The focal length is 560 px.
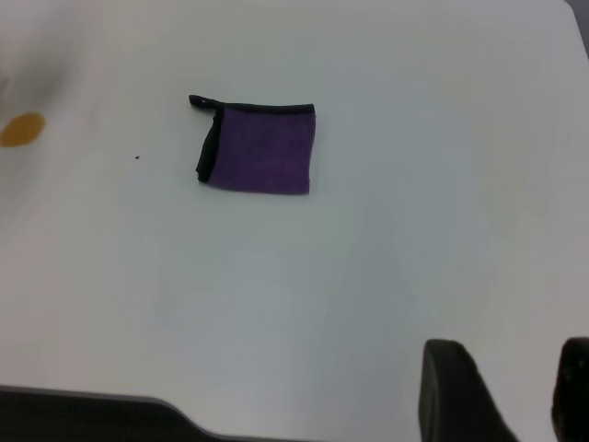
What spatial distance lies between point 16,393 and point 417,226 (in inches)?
14.95

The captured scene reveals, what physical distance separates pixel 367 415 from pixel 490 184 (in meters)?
0.268

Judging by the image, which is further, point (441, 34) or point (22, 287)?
point (441, 34)

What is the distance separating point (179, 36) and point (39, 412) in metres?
0.441

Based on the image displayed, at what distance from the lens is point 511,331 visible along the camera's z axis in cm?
49.0

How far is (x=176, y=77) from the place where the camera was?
2.092 feet

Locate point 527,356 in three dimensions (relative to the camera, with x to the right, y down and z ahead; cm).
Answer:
(20.2, 11.1, 47.9)

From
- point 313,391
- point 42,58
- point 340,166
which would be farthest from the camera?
point 42,58

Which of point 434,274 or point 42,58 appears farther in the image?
point 42,58

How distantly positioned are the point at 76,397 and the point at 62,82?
354 mm

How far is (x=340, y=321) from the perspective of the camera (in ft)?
1.614

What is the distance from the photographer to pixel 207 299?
1.640 ft

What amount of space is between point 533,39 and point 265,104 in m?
0.342

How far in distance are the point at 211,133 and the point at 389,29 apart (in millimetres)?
269

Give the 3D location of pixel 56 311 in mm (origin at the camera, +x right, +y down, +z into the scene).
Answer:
(-203, 75, 492)

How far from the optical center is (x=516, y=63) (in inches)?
26.07

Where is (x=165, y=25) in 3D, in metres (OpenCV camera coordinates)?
(-0.150, -0.242, 0.681)

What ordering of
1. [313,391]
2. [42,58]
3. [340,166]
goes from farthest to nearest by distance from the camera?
[42,58] > [340,166] > [313,391]

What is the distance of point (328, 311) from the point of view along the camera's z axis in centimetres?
49.6

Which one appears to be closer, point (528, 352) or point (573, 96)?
point (528, 352)

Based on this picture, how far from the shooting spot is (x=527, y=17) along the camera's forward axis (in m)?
0.706

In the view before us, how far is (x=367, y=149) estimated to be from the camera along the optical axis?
0.591 metres

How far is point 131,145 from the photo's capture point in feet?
1.927
